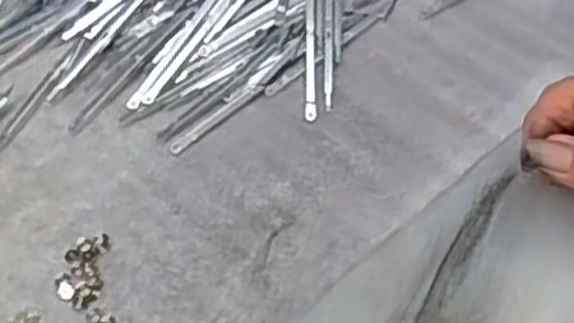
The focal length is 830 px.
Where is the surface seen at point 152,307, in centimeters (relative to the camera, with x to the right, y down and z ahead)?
(-6.0, 6.5, 38.6)

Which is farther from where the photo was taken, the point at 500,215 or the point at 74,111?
the point at 74,111

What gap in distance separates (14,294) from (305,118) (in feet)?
0.528

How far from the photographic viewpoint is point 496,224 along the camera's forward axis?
38.6 centimetres

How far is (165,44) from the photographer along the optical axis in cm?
44.2

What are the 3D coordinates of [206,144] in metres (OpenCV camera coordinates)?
(-0.040, -0.009, 0.424)

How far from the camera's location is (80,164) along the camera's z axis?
1.393ft

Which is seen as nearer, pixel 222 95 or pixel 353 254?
pixel 353 254

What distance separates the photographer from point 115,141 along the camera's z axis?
1.405 ft

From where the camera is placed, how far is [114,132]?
1.412ft

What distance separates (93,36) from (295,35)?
107 millimetres

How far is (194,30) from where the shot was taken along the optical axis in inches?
17.50

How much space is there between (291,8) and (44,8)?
0.135 m

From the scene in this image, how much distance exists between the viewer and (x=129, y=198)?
414 millimetres

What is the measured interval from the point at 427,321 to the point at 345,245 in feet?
0.168

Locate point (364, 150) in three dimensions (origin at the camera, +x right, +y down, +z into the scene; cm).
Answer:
(3.9, -0.6, 41.7)

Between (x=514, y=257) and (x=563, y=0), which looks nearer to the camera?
(x=514, y=257)

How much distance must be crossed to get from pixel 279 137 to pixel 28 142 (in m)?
0.128

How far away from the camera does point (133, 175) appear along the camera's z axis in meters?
0.419

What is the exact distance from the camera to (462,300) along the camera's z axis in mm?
370

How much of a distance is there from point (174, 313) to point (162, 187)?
6.6 cm
